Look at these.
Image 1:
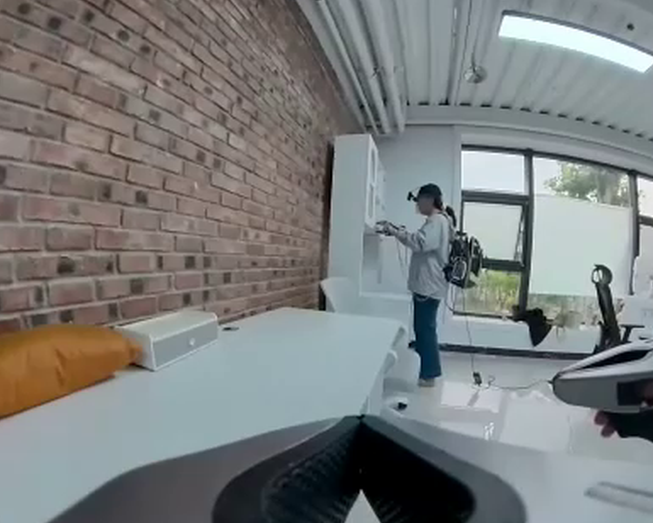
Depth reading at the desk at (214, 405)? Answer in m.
0.38m.

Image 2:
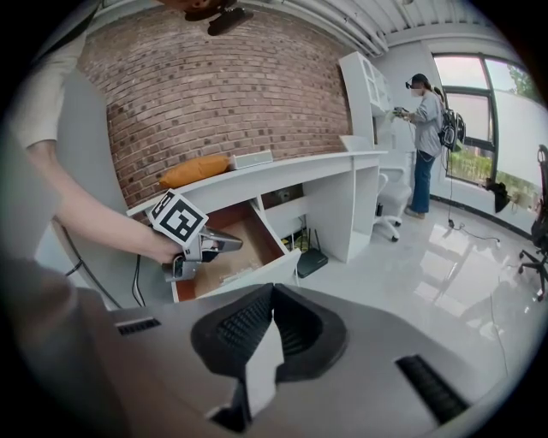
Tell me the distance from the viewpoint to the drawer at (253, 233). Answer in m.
0.48m.

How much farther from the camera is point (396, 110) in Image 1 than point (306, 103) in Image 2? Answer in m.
1.44m.

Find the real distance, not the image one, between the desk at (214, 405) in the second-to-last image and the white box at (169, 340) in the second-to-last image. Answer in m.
0.23m.

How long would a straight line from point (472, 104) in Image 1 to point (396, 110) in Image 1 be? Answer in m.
1.09m.

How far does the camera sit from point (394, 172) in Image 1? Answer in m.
2.93m.

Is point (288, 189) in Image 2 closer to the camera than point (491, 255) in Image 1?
Yes.

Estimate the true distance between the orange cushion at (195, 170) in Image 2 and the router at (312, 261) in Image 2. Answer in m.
0.95m.

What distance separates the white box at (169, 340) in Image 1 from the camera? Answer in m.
0.52m.

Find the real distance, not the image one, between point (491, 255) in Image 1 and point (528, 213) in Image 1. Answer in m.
0.75m.

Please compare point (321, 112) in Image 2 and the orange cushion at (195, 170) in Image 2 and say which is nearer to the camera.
The orange cushion at (195, 170) in Image 2.

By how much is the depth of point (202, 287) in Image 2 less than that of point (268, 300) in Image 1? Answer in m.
0.91m.

